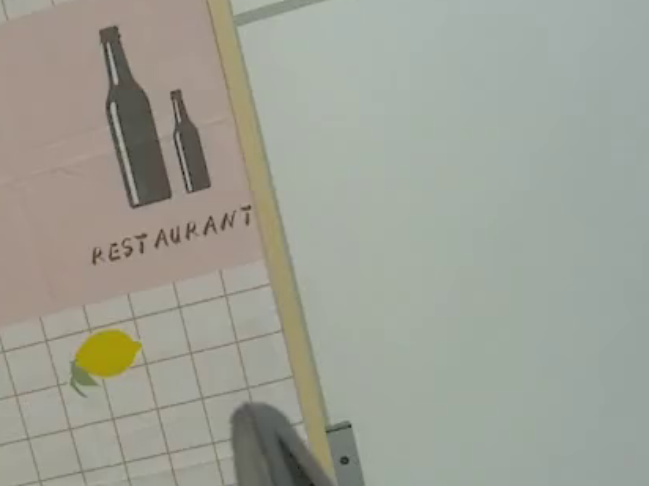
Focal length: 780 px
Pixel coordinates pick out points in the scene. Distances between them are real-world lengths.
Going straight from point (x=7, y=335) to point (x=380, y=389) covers 47 centimeters.
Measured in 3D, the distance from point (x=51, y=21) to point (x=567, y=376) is 73 centimeters.
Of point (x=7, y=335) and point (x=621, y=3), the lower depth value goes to point (x=7, y=335).
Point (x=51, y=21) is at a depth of 79 centimeters.
